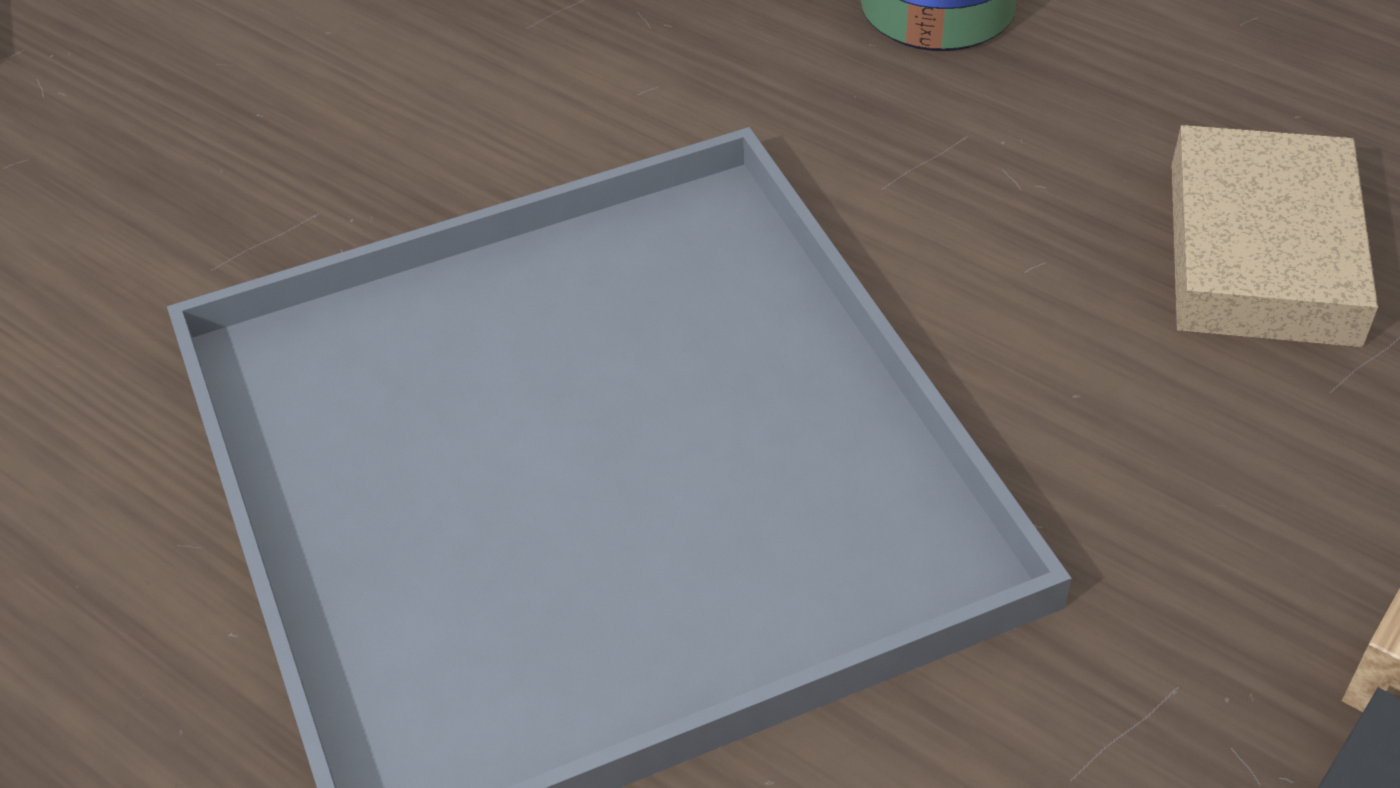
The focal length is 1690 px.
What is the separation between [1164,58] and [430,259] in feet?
1.319

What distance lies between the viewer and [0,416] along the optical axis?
75.4cm

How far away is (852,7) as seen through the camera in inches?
36.76

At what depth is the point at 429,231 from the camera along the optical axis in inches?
31.26

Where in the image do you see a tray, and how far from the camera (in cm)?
[595, 482], 71.4 cm

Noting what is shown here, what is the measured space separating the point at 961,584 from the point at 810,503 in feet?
0.236

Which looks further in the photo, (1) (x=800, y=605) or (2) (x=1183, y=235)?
(2) (x=1183, y=235)

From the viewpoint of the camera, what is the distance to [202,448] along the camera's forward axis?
0.737 metres

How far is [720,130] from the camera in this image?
86.8 centimetres

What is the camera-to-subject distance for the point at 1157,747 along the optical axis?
625 mm

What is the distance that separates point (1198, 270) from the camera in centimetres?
75.1

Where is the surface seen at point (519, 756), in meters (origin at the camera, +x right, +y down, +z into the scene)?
(-0.067, 0.135, 0.628)

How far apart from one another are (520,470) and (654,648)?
10.8 cm

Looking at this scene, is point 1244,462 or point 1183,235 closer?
point 1244,462

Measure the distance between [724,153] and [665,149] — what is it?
0.039 m

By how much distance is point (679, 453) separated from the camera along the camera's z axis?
722mm

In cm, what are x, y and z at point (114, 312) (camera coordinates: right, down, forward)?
(-27.6, -3.8, 79.5)
